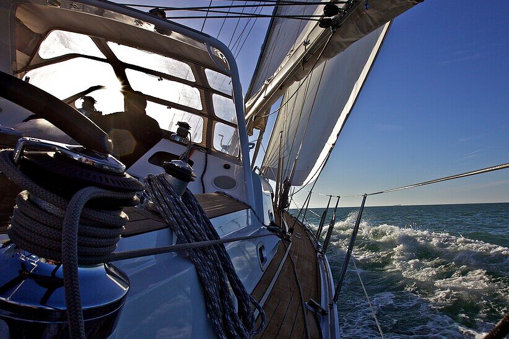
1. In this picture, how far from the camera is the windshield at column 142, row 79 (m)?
3.439
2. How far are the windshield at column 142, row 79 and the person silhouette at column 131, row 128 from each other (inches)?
19.7
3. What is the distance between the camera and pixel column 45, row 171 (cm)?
98.8
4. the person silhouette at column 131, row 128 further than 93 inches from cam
yes
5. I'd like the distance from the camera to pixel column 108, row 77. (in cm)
338.2
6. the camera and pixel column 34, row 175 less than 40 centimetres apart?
no
